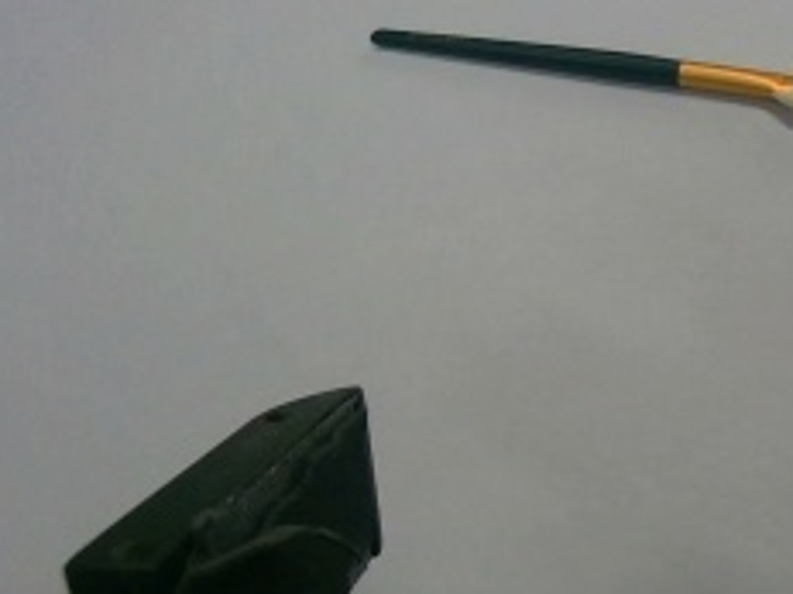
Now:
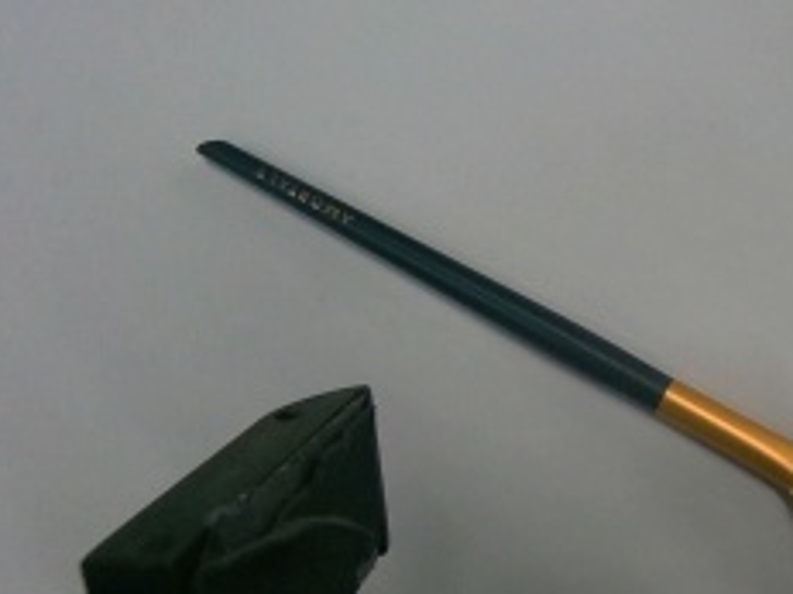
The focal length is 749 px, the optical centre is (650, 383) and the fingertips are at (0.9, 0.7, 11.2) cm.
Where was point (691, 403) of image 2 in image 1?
[699, 68]
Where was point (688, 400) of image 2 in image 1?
[697, 67]
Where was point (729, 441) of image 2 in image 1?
[726, 81]
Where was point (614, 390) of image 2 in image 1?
[650, 81]
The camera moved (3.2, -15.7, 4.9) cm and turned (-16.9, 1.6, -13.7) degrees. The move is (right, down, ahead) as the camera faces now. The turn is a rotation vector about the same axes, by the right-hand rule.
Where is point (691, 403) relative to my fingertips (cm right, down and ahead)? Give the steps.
In image 1: (699, 68)
Lens distortion: small
Without the rotation = (699, 68) rotated by (16.9, -1.6, 13.7) degrees = (802, -211)
Shift in y = -211 − 403 = -614 px
Pixels from centre = -211 − 383 = -594 px
Depth = (focal length × move down − pixels from centre × move ahead) ÷ shift = (749 × (-15.7) − (-594) × 4.9) ÷ (-614) = (-11759.3 − (-2910.6)) ÷ (-614) = -8848.7 ÷ (-614) = 14.4 cm
Right of the camera = (x − centre x) × depth ÷ focal length = (691 − 650) × 14.4 ÷ 749 = 0.8 cm
Down from the camera = (y − centre y) × depth ÷ focal length = (403 − 383) × 14.4 ÷ 749 = 0.4 cm
Offset = (right, down, depth) − fingertips = (0.8, 0.4, 14.4) − (0.9, 0.7, 11.2) = (-0.1, -0.3, 3.2) cm
If I closed now, would that point be between the fingertips? no
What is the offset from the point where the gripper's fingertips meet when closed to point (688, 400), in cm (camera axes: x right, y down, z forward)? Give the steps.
In image 1: (697, 67)
Lens distortion: small
Without the rotation = (697, 67) rotated by (16.9, -1.6, 13.7) degrees = (800, -213)
Shift in y = -213 − 400 = -613 px
Pixels from centre = -213 − 383 = -596 px
Depth = (focal length × move down − pixels from centre × move ahead) ÷ shift = (749 × (-15.7) − (-596) × 4.9) ÷ (-613) = (-11759.3 − (-2920.4)) ÷ (-613) = -8838.9 ÷ (-613) = 14.4 cm
Right of the camera = (x − centre x) × depth ÷ focal length = (688 − 650) × 14.4 ÷ 749 = 0.7 cm
Down from the camera = (y − centre y) × depth ÷ focal length = (400 − 383) × 14.4 ÷ 749 = 0.3 cm
Offset = (right, down, depth) − fingertips = (0.7, 0.3, 14.4) − (0.9, 0.7, 11.2) = (-0.2, -0.4, 3.2) cm
If I closed now, would that point be between the fingertips? no
